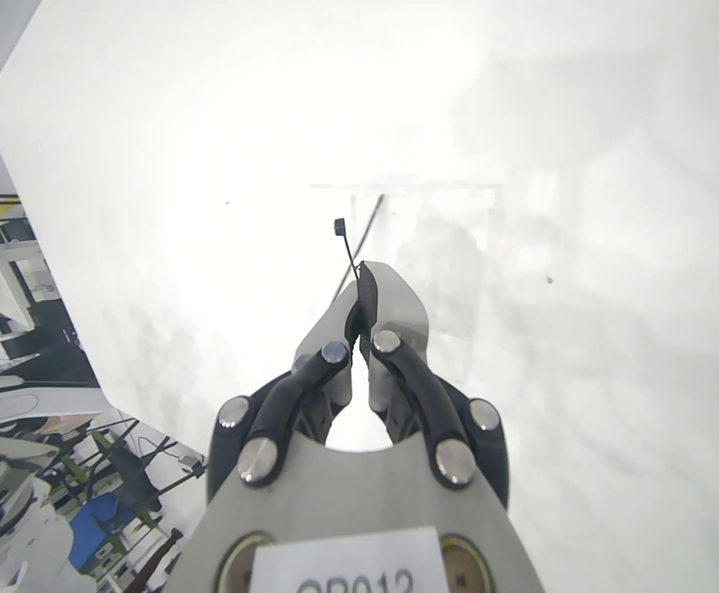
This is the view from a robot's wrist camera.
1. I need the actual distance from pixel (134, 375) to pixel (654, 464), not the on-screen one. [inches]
25.5 in
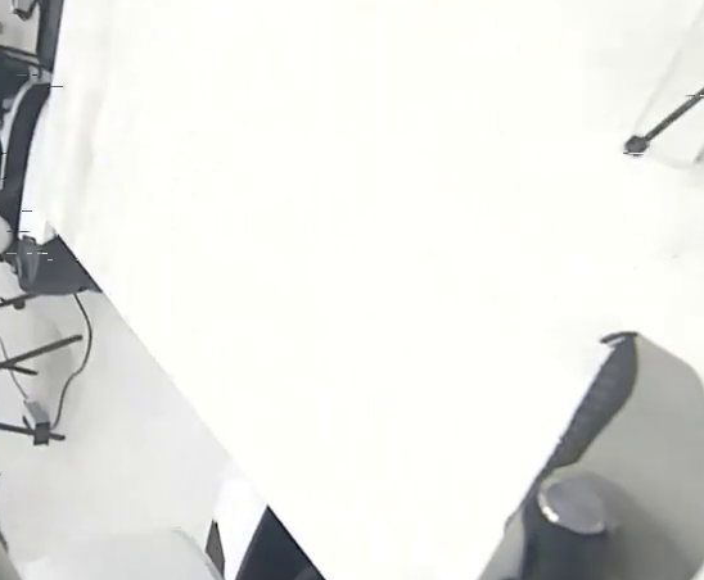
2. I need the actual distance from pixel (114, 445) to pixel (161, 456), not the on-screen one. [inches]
15.9 in
